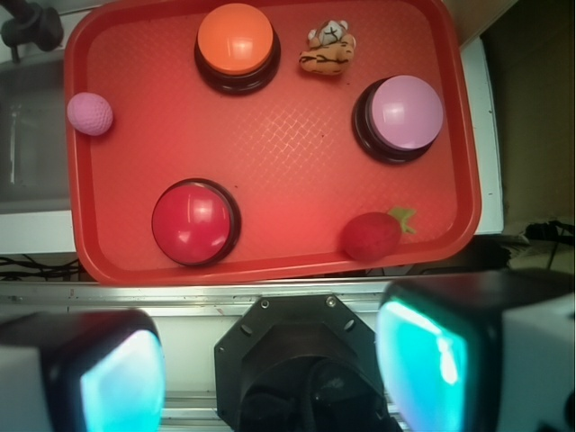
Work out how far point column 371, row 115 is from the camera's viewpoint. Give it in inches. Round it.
11 in
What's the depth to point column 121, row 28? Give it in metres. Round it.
0.31 m
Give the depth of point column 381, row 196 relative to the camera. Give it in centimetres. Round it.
30 cm
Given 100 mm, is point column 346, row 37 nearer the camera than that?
no
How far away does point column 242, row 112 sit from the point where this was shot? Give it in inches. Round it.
12 in
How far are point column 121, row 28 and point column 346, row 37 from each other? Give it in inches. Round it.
10 in
